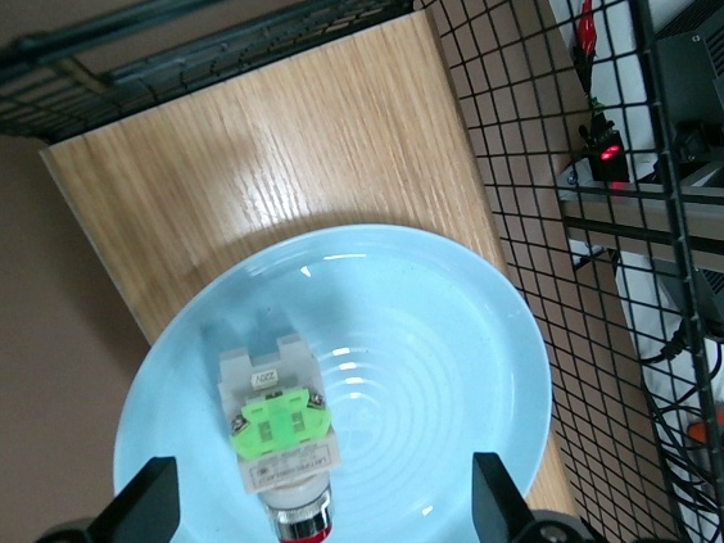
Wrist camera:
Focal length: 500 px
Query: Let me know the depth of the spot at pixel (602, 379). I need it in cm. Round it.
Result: around 49 cm
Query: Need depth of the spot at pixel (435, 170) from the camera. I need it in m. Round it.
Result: around 0.21 m
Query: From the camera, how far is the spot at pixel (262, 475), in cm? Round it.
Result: around 18 cm
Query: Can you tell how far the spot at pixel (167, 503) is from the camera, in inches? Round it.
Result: around 6 in
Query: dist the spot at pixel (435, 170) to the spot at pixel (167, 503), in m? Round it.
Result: around 0.16 m
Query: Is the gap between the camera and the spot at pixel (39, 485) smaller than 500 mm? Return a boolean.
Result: true
